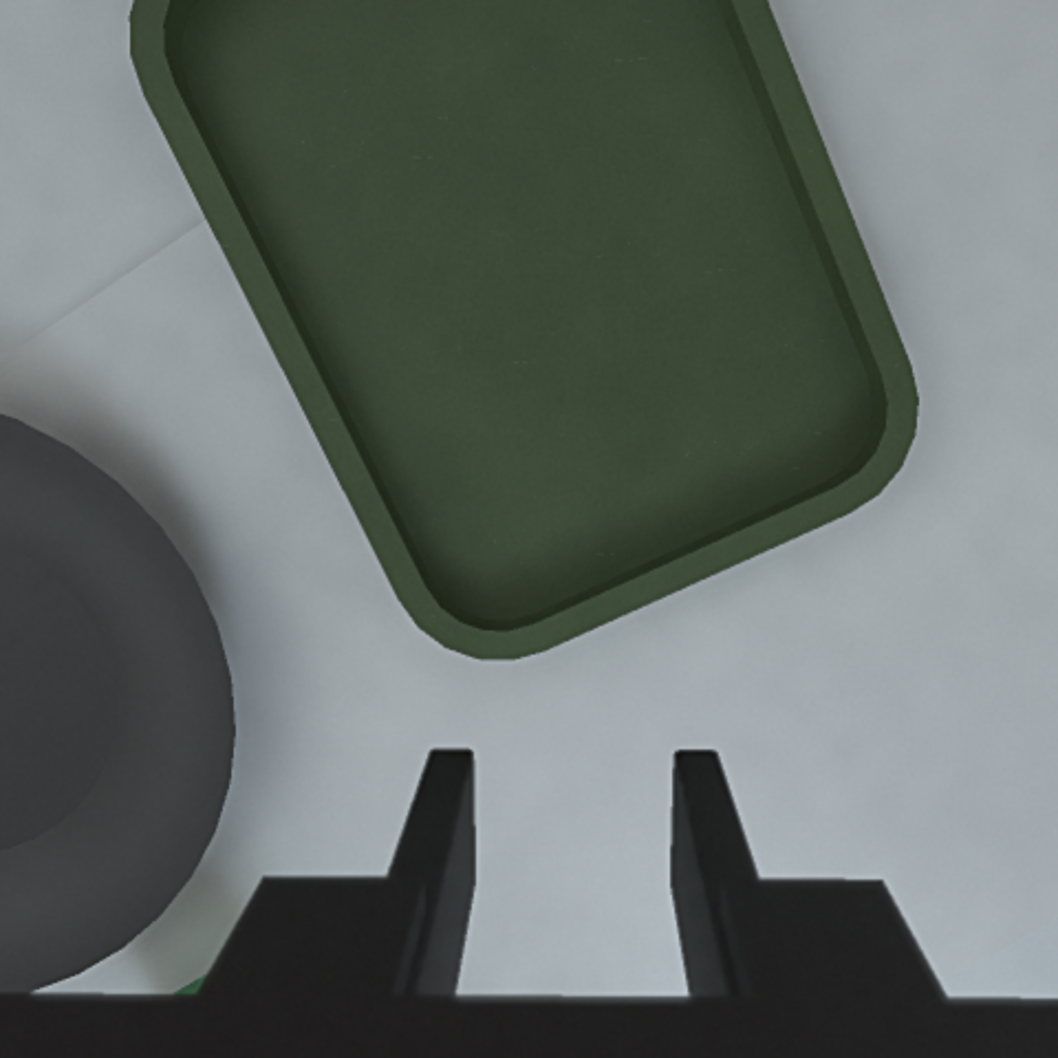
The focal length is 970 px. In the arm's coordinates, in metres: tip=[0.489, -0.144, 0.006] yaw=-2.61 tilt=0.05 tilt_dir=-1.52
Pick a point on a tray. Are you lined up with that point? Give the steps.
Tray: at (543, 287)
Where the gripper would land: (565, 641)
Gap right in the picture ≈ -0.005 m
Gap up in the picture ≈ 0.084 m
Picture right, in the arm's axes = (cos(yaw), sin(yaw)) = (cos(-2.61), sin(-2.61)) = (-0.862, -0.507)
Picture up, in the arm's axes = (-sin(yaw), cos(yaw)) = (0.507, -0.862)
Move = gap right × picture right + gap up × picture up = -0.005 × (-0.862, -0.507) + 0.084 × (0.507, -0.862) = (0.047, -0.070) m
Goal = tip + move = (0.489, -0.144) + (0.047, -0.070) = (0.536, -0.214) m
Length of the move = √(0.047² + (-0.070)²) = 0.084 m
Lined up (within 0.02 m)? 0.084 ≥ 0.02, so no
